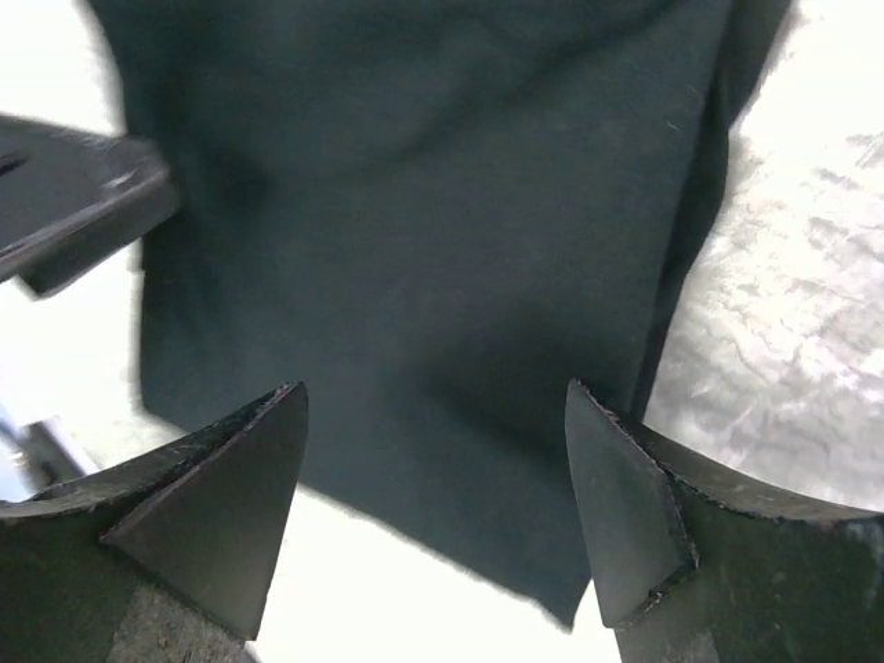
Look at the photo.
The gripper's remaining advance to be level with the black cloth at (452, 200) is 2.7 in.
The lateral move that lines the hand up with the black cloth at (452, 200) is 0.2 in to the right.
